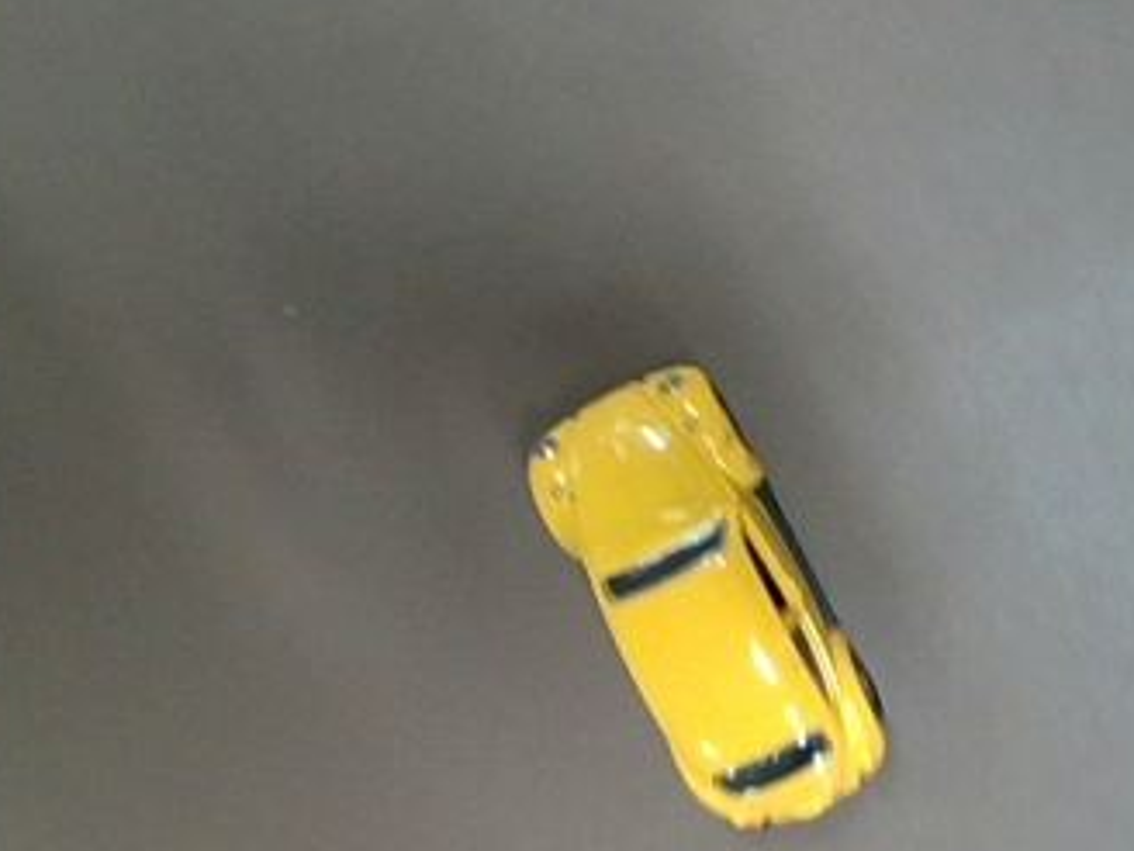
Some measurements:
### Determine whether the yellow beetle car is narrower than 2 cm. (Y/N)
N

